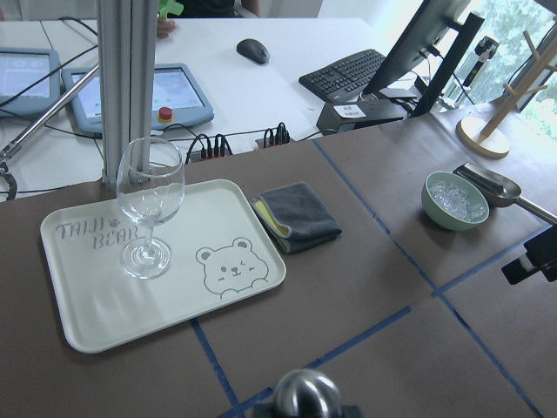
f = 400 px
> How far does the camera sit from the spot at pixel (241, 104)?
106.9 centimeters
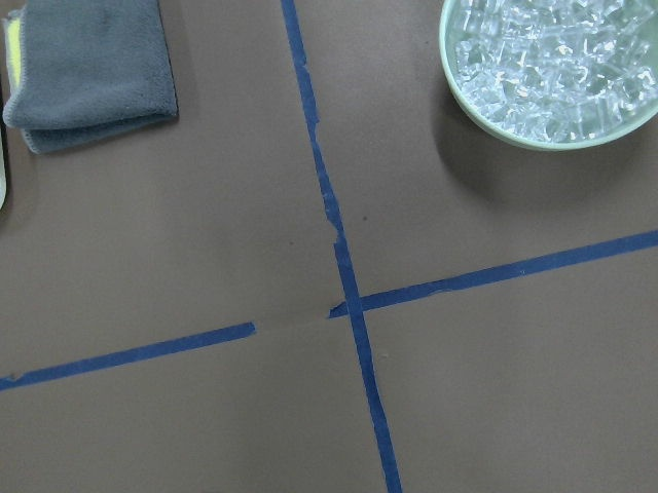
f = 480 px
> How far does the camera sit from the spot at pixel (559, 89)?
28.4 centimeters
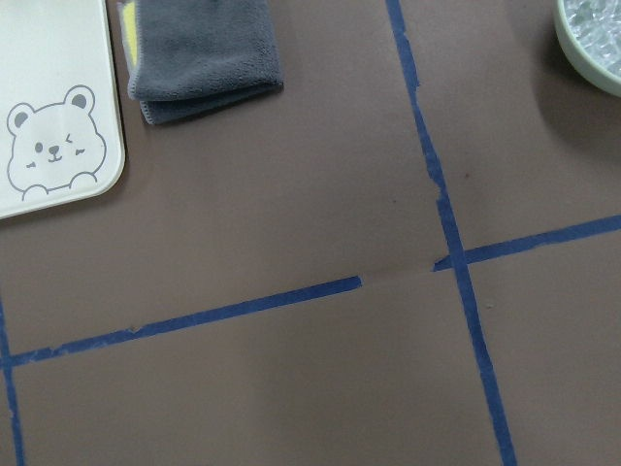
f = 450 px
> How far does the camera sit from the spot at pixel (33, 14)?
41.6 centimeters
